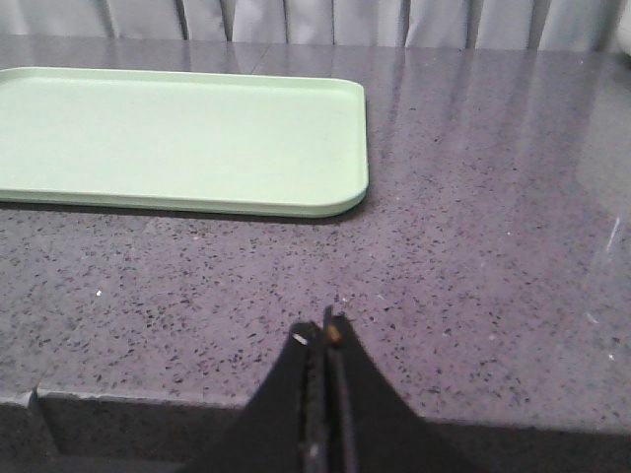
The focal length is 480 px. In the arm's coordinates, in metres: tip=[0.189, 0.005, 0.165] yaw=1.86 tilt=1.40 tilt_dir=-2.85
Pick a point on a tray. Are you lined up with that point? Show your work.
Tray: pixel (231, 143)
Spot straight below the gripper: below the image
Offset right in the image ≈ -0.068 m
Offset up in the image ≈ 0.270 m
Image right, in the arm's axes = (cos(yaw), sin(yaw)) = (cos(1.86), sin(1.86)) = (-0.285, 0.958)
Image up, in the arm's axes = (-sin(yaw), cos(yaw)) = (-0.958, -0.285)
Move = offset right × image right + offset up × image up = -0.068 × (-0.285, 0.958) + 0.270 × (-0.958, -0.285) = (-0.239, -0.142) m
Goal = tip + move = (0.189, 0.005) + (-0.239, -0.142) = (-0.050, -0.137) m
Distance to move = √((-0.239)² + (-0.142)²) = 0.278 m
Lined up (within 0.02 m)? 0.278 ≥ 0.02, so no
